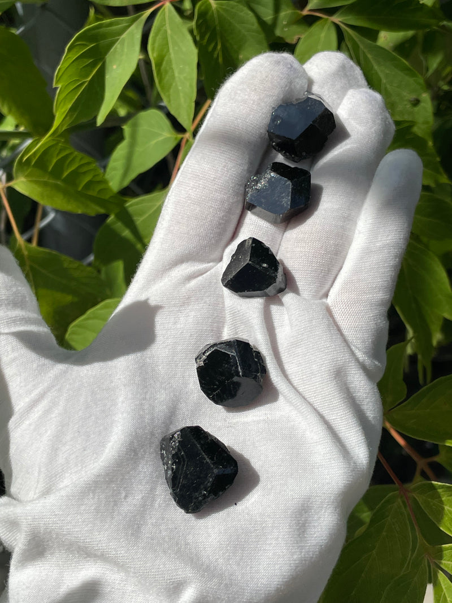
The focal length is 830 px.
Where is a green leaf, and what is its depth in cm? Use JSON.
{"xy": [174, 64], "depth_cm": 30.3}
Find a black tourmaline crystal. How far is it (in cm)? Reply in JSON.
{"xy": [196, 467], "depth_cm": 29.1}
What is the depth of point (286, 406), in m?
0.301
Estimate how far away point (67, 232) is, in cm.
43.7
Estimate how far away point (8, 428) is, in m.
0.298
